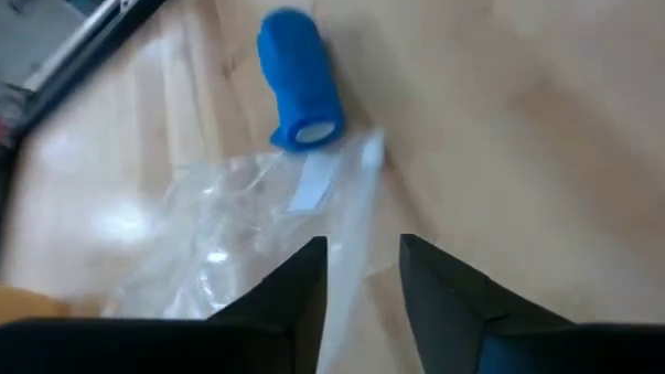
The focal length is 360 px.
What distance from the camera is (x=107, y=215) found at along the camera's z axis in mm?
353

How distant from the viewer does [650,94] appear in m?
0.15

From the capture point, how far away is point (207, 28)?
385mm

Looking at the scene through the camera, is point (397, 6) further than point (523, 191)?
Yes

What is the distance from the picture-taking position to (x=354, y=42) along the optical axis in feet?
0.85

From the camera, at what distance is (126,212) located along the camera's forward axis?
33.7 centimetres

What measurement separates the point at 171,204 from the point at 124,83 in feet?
0.80

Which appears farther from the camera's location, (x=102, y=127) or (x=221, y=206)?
(x=102, y=127)

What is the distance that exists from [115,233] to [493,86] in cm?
33.9

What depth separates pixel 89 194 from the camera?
390mm

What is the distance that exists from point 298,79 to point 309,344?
17.9 cm

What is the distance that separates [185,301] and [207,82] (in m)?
0.20

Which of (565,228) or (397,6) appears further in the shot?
(397,6)

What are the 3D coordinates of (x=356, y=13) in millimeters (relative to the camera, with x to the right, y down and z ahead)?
(18, -130, 268)

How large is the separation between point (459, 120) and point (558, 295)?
97 mm

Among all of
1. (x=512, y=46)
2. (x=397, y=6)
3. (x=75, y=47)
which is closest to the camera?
(x=512, y=46)

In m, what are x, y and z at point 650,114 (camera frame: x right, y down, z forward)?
(0.135, -0.031, 0.150)

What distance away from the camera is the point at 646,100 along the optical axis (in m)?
0.15

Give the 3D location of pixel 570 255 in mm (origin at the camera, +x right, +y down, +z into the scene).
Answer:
(99, 28, 147)

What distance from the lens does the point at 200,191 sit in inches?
11.36

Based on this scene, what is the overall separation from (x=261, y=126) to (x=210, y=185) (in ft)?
0.21

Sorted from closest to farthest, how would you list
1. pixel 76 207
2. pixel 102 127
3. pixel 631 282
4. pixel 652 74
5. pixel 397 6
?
pixel 631 282 → pixel 652 74 → pixel 397 6 → pixel 76 207 → pixel 102 127

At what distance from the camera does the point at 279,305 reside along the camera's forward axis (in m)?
0.06
